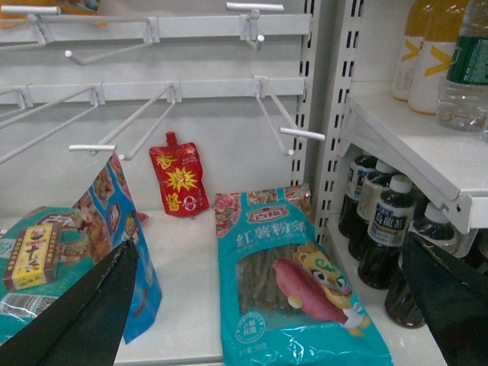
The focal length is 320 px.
[INFO] hand move to the teal noodle packet at (x=292, y=285): Right 6.8 centimetres, down 28.0 centimetres and forward 23.5 centimetres
[INFO] jaw tip to the blue bag at (x=144, y=279) distance: 38.5 centimetres
